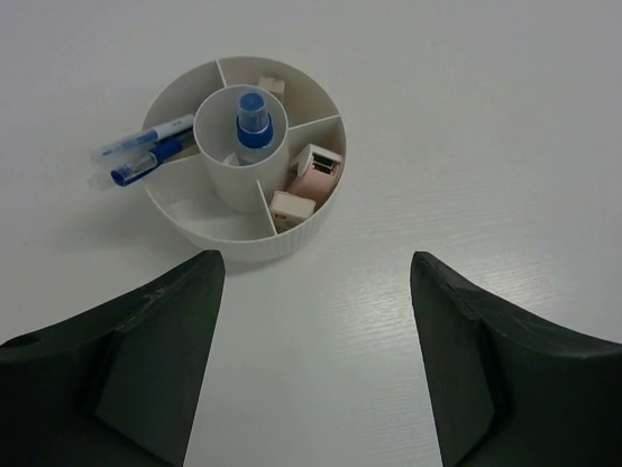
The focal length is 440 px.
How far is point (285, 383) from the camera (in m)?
0.34
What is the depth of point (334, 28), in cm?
46.3
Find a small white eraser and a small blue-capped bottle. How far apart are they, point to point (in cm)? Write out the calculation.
Small white eraser: at (290, 210), depth ≈ 31.0 cm
Small blue-capped bottle: at (255, 131), depth ≈ 27.1 cm
Offset across the image ≈ 5.1 cm
Depth offset = 31.0 - 27.1 = 3.9 cm
Straight-line distance = sqrt(offset across the image^2 + depth offset^2) = sqrt(5.1^2 + 3.9^2) = 6.4 cm
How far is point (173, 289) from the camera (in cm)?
10.7
